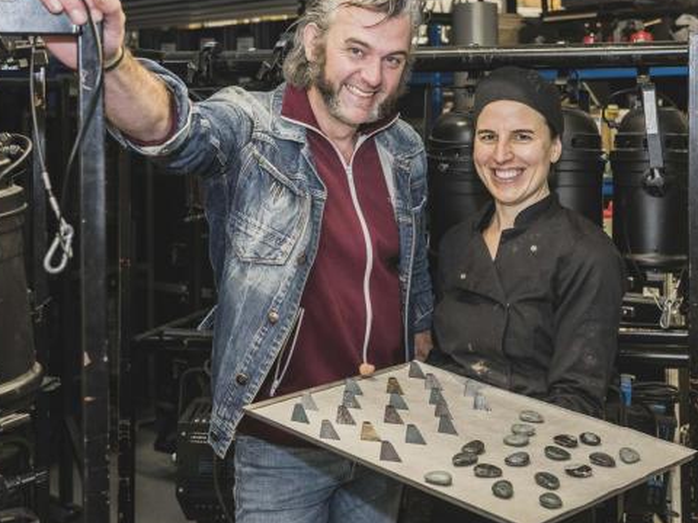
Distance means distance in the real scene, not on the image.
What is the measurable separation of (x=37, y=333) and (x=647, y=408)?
5.58 ft

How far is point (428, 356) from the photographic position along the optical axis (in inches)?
90.2

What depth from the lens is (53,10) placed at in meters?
1.31

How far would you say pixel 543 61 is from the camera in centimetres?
243

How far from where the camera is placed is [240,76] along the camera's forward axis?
9.59 ft

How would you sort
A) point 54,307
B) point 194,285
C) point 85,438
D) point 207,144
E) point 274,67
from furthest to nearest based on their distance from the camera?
point 194,285 > point 54,307 > point 274,67 > point 207,144 > point 85,438

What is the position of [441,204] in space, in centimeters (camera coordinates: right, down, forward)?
(24, -15, 252)

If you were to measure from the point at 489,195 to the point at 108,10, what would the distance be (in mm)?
1323

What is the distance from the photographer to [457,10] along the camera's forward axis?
396 centimetres

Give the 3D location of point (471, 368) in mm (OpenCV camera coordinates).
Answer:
(264, 230, 2104)

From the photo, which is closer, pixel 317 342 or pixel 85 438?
pixel 85 438

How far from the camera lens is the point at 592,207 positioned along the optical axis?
2485 mm

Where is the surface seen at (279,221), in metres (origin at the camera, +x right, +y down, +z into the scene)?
(-0.14, -0.08, 1.92)

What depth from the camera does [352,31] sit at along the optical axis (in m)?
1.93

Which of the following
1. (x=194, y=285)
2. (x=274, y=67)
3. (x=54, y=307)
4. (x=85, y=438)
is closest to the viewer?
(x=85, y=438)

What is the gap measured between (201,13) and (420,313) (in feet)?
16.7

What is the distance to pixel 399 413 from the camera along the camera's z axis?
6.01 feet

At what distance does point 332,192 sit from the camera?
79.0 inches

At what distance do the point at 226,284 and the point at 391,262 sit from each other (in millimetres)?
374

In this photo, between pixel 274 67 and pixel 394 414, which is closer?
pixel 394 414

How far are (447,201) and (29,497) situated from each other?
62.8 inches

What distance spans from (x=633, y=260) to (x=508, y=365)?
670 mm
